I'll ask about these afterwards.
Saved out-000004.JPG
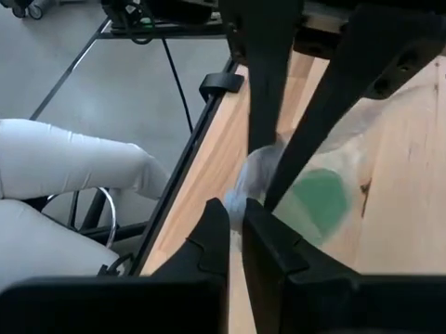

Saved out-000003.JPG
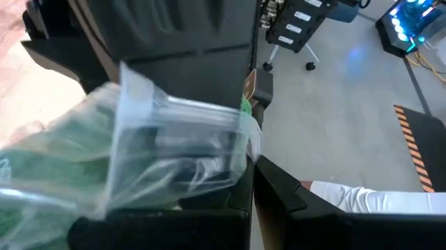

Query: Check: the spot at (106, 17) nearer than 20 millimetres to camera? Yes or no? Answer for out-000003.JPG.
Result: No.
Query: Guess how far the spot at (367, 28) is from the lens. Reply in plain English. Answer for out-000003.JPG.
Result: The camera is 2212 millimetres from the spot at (367, 28).
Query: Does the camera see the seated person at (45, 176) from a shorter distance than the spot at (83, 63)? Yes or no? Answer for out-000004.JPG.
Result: Yes.
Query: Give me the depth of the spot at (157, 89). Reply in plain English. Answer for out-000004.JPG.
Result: I'd estimate 1567 millimetres.
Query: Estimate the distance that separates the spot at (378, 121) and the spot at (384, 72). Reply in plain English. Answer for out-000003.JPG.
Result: Somewhere around 622 millimetres.
